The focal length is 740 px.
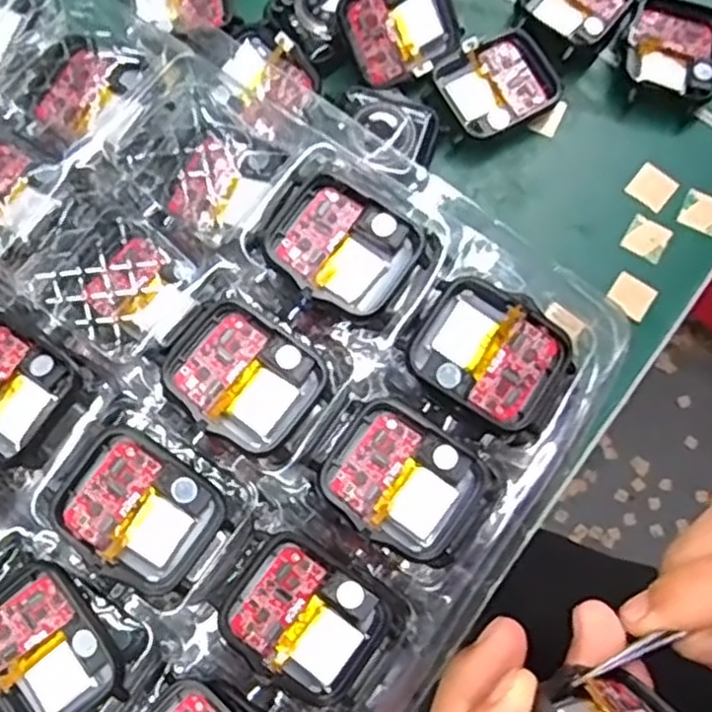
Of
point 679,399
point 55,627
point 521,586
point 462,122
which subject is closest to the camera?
point 55,627

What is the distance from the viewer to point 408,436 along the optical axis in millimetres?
225

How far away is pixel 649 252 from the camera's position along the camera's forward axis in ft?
1.016

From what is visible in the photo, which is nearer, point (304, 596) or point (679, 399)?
point (304, 596)

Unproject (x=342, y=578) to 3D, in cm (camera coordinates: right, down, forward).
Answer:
(-0.4, 6.4, 20.8)

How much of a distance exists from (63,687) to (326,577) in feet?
0.270

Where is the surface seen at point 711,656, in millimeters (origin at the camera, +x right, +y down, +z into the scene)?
(96, 83, 208)

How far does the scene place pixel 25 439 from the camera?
7.96 inches

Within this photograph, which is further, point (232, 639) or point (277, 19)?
point (277, 19)

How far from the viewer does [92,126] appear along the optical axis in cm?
25.4

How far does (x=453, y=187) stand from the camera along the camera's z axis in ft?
1.007

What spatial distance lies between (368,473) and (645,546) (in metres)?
0.917

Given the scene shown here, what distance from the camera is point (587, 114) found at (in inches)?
12.75

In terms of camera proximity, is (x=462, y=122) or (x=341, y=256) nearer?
(x=341, y=256)

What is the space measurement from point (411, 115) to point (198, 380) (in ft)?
0.473

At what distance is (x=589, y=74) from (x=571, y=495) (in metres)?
0.798

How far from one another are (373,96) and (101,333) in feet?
0.483

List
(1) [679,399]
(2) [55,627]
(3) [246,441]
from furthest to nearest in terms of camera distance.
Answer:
(1) [679,399]
(3) [246,441]
(2) [55,627]

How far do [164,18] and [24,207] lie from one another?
11.1 cm

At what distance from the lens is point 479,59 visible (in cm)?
31.6

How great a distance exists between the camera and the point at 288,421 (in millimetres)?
221

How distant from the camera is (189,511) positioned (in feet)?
0.676

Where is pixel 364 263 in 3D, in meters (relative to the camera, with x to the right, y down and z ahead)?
(0.001, -0.027, 0.239)
